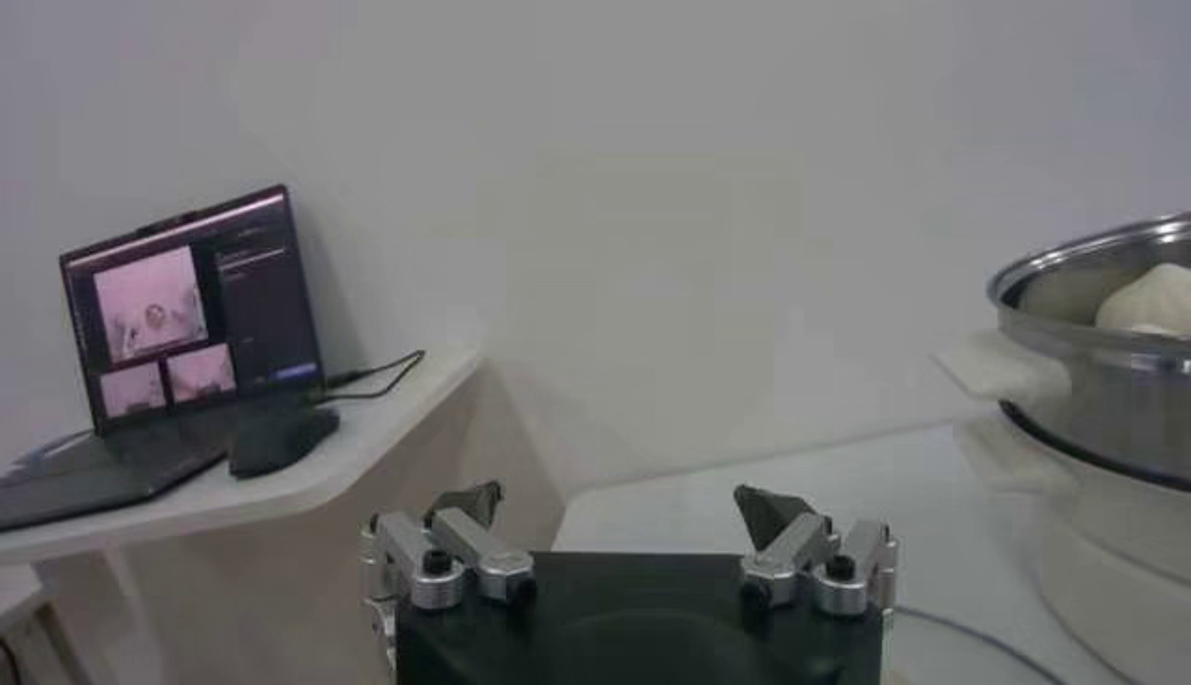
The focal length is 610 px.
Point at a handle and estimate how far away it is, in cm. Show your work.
Position in the image: (998, 369)
Endpoints: (954, 348), (1052, 397)
Apparent size = sqrt((1052 - 954)^2 + (397 - 348)^2) = 110 px
Actual size: about 6.2 cm
Depth = focal length * actual size / apparent size = 610 * 6.2 / 110 = 34.4 cm
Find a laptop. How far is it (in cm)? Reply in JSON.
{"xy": [188, 300], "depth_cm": 76.2}
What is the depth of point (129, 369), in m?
0.792
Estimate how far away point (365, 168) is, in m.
0.730
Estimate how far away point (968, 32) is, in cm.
58.6
